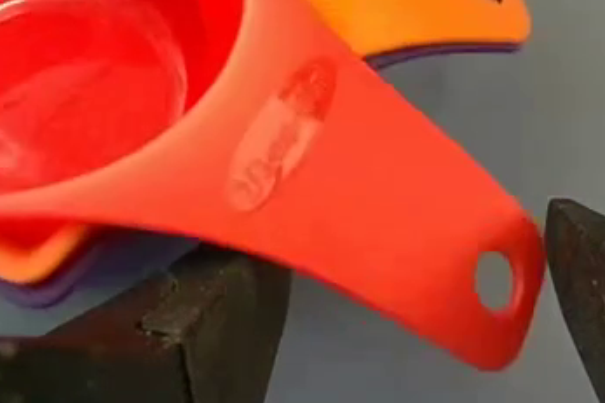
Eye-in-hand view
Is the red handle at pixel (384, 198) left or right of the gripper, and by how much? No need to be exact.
left 8 millimetres
